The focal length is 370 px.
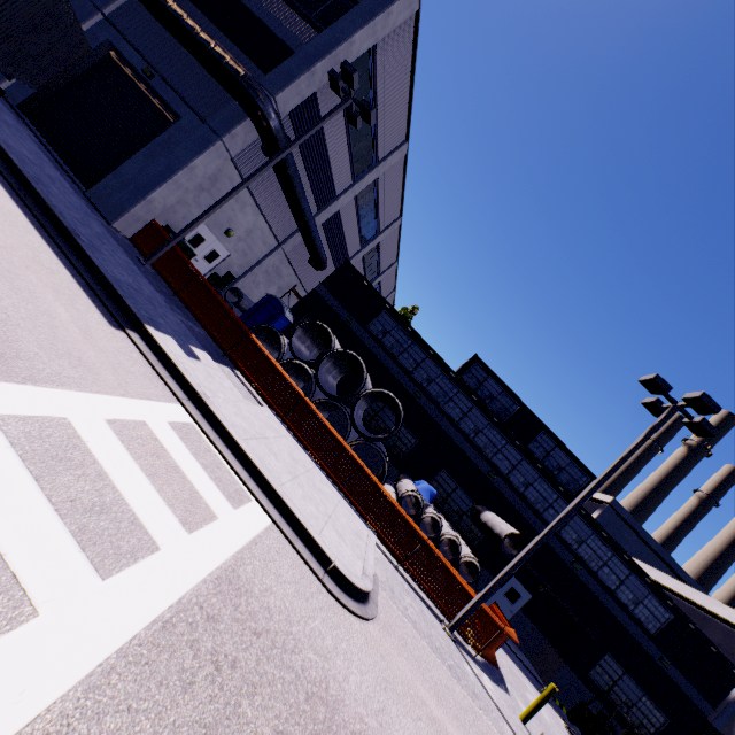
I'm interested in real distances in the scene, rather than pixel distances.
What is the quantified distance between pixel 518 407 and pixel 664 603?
12087 millimetres

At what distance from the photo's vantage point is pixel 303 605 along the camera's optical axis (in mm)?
5484

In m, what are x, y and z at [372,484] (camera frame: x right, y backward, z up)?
(0.17, -11.90, -3.77)

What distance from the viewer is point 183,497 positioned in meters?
4.95

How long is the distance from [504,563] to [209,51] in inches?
1080

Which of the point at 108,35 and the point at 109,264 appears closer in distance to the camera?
the point at 109,264

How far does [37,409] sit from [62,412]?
29 centimetres

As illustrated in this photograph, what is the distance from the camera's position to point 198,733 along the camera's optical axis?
284 cm

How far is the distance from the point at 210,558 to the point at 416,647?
6.06 meters

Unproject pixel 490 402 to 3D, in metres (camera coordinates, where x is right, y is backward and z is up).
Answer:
(8.09, -24.08, -2.29)

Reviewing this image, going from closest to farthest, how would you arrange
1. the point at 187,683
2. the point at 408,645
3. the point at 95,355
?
1. the point at 187,683
2. the point at 95,355
3. the point at 408,645

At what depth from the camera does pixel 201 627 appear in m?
3.61

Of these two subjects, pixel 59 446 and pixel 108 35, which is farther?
pixel 108 35

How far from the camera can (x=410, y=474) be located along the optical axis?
67.2 feet

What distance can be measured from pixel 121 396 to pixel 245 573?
3.17 metres

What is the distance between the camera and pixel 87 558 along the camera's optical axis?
3146mm

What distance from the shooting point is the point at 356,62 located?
50.9 ft

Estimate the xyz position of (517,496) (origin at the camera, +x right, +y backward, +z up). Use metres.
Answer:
(8.18, -20.06, -7.05)

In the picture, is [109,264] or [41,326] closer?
[41,326]

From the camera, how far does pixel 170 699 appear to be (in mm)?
2854

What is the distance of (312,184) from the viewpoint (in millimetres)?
19422

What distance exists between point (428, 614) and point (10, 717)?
10477 mm

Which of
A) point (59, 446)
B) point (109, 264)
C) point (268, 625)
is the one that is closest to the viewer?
point (59, 446)
